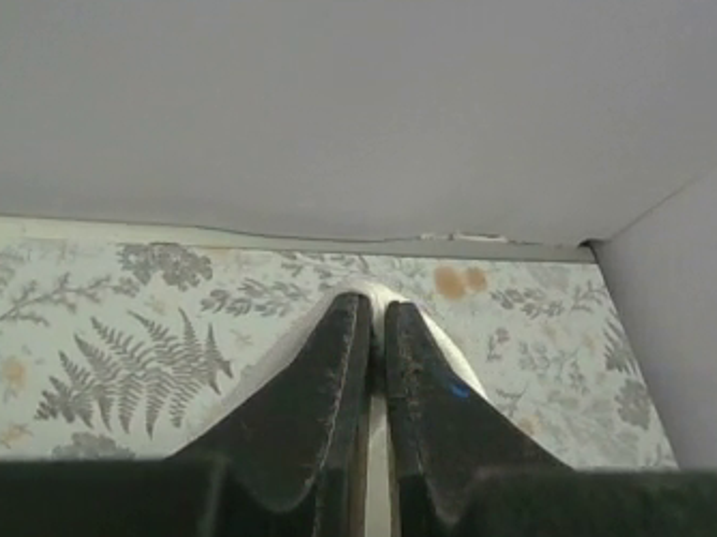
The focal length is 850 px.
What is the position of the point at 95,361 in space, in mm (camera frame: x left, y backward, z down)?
(194, -634, 68)

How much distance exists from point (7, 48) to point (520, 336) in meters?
0.580

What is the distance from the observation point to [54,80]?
549 millimetres

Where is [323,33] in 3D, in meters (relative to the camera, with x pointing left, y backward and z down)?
(0.024, -0.574, -0.162)

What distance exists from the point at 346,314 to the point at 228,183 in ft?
1.962

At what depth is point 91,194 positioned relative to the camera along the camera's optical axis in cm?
67.7

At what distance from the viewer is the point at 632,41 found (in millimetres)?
676

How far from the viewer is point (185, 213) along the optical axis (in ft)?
2.433

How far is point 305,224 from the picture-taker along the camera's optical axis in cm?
81.7

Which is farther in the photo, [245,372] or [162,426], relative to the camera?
[245,372]

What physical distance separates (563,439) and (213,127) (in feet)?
1.558

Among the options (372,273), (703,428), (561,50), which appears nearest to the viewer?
(561,50)

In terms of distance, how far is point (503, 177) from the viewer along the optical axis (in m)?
0.834

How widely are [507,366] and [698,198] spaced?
1.033 feet

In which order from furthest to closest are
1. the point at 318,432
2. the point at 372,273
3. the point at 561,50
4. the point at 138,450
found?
1. the point at 372,273
2. the point at 561,50
3. the point at 138,450
4. the point at 318,432

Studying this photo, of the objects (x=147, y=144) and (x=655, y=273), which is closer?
(x=147, y=144)

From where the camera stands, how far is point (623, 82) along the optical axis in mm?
731

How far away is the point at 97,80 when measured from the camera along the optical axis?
0.560 meters

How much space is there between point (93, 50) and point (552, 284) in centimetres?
60.5

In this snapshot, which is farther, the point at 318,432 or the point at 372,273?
the point at 372,273

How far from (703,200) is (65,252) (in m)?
0.691

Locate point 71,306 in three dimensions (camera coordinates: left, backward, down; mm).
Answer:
(216, -644, 28)

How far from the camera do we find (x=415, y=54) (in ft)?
2.038
